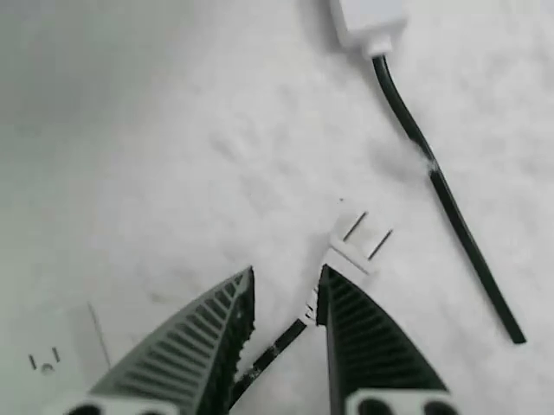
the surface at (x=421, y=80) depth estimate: 15 cm
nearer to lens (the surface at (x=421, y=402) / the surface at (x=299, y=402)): The surface at (x=421, y=402)
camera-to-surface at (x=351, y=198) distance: 16 cm
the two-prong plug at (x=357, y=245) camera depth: 16 cm
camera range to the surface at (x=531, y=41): 14 cm
